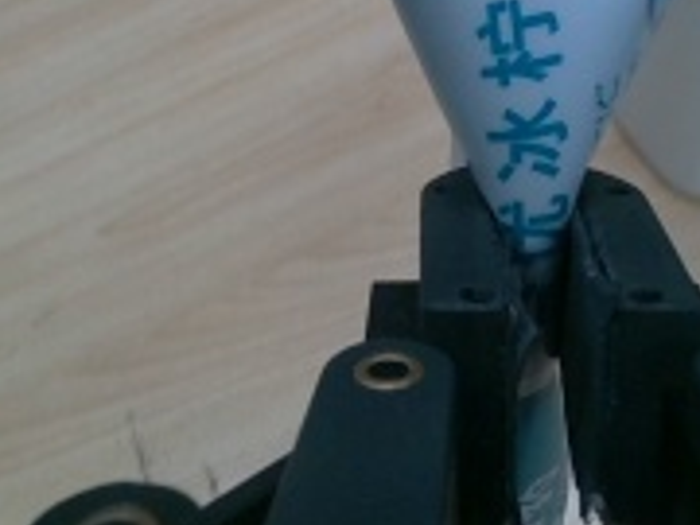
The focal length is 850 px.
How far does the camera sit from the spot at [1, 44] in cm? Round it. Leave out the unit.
42
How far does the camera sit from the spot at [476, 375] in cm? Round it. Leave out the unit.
8
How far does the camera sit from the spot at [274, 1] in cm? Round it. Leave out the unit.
40
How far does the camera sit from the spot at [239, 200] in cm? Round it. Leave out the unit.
35
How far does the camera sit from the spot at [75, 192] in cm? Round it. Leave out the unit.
37
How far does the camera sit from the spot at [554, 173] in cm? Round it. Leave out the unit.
9
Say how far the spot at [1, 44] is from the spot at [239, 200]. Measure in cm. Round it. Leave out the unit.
16
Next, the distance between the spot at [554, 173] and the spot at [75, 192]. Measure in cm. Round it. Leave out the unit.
31
